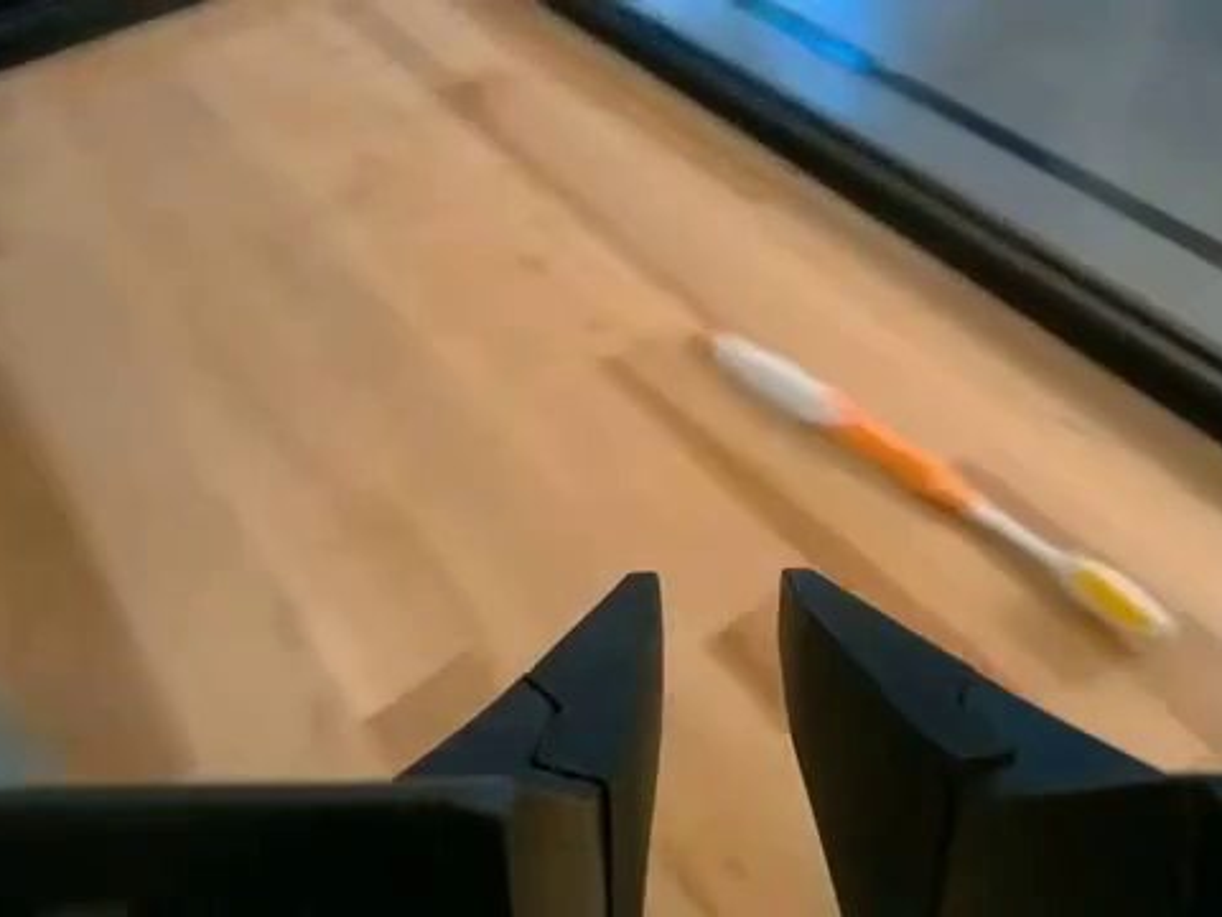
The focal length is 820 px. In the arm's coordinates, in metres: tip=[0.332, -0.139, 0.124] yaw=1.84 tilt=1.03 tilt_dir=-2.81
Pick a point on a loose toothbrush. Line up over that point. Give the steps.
Loose toothbrush: at (927, 480)
Going straight down, the gripper lands at: (740, 843)
Gap right in the picture ~ 0.068 m
Gap up in the picture ~ 0.109 m
Picture right, in the arm's axes = (cos(yaw), sin(yaw)) = (cos(1.84), sin(1.84)) = (-0.266, 0.964)
Picture up, in the arm's axes = (-sin(yaw), cos(yaw)) = (-0.964, -0.266)
Move = gap right * picture right + gap up * picture up = 0.068 * (-0.266, 0.964) + 0.109 * (-0.964, -0.266) = (-0.123, 0.037) m
New position = tip + move = (0.332, -0.139) + (-0.123, 0.037) = (0.209, -0.102) m
Distance to move = sqrt((-0.123)**2 + 0.037**2) = 0.128 m
Lined up already (within 0.02 m)? 0.128 >= 0.02, so no
